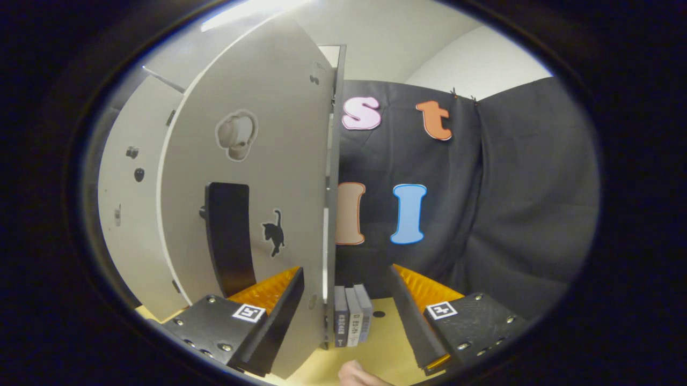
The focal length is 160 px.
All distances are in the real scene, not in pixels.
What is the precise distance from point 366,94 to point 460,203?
0.745 meters

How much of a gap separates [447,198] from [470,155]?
29.4 centimetres

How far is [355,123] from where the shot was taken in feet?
2.062

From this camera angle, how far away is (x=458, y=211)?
604 millimetres

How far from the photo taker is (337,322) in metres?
0.321

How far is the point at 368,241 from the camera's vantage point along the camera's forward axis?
680 millimetres

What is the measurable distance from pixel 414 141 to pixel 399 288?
68.6 centimetres

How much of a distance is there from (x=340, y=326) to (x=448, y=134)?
95.0cm

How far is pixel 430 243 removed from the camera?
0.644 metres

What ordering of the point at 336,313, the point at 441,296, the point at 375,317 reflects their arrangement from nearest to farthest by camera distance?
the point at 441,296, the point at 336,313, the point at 375,317

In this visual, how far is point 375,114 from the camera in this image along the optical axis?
610 millimetres

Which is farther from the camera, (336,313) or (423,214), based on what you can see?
(423,214)

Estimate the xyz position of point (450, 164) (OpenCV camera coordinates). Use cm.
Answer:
(48.3, -21.5, 58.9)

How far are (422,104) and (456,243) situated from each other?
31.21 inches

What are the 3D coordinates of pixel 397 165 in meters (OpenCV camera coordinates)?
(0.223, -0.188, 0.628)

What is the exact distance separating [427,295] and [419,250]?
0.660 meters

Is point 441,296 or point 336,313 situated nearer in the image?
point 441,296

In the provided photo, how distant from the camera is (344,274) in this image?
713mm

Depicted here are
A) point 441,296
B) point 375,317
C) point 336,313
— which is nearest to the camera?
point 441,296

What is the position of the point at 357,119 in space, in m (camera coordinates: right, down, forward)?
(0.059, -0.441, 0.626)

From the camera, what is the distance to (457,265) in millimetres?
623

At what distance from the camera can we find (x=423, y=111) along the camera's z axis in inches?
22.34

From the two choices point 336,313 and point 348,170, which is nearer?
point 336,313
